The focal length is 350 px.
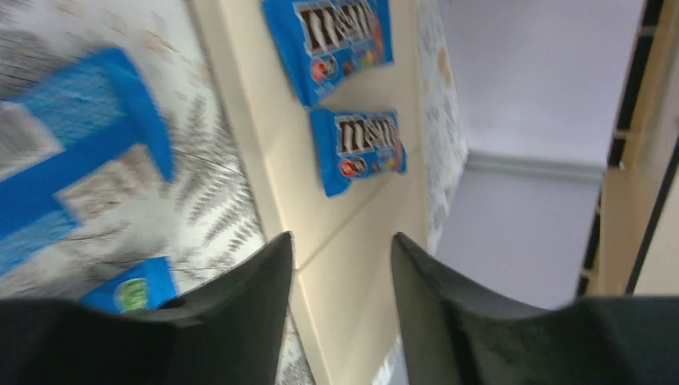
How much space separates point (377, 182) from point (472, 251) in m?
0.412

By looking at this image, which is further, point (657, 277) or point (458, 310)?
point (657, 277)

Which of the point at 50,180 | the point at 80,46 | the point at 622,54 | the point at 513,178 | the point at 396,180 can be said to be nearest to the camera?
the point at 50,180

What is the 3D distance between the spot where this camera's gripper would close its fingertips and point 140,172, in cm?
9.7

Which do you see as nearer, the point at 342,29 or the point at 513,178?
the point at 342,29

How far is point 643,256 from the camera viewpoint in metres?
0.203

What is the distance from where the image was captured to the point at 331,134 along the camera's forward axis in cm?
24.7

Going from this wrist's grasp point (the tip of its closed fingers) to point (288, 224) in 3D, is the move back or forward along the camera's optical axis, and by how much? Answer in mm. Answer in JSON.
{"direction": "forward", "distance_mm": 90}

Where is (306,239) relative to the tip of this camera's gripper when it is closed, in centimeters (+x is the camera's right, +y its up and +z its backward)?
(-2.7, -1.4, -11.1)

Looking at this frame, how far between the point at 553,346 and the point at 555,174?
759mm

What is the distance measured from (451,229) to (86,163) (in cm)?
65.8

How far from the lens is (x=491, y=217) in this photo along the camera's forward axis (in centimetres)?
69.4

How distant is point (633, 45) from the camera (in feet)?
0.860

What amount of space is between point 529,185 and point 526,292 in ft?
0.734

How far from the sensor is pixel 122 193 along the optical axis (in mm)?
151

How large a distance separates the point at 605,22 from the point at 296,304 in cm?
51.4

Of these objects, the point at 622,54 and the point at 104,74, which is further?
the point at 622,54

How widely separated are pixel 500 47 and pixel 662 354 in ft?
1.931

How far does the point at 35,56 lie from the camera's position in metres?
0.137

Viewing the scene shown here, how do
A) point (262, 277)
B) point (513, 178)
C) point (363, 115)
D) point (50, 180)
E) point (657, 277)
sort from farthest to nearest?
1. point (513, 178)
2. point (363, 115)
3. point (657, 277)
4. point (50, 180)
5. point (262, 277)

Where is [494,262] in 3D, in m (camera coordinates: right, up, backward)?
(0.284, -0.124, -0.646)

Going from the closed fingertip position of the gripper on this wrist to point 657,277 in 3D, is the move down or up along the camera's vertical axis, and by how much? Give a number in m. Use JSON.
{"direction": "down", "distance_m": 0.025}

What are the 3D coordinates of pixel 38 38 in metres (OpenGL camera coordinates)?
(-0.122, 0.063, -0.137)

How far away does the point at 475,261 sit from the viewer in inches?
25.89

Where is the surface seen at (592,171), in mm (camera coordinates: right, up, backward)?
(470, 48, -647)

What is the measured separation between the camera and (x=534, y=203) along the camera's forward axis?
682 millimetres

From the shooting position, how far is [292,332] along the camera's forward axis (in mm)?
311
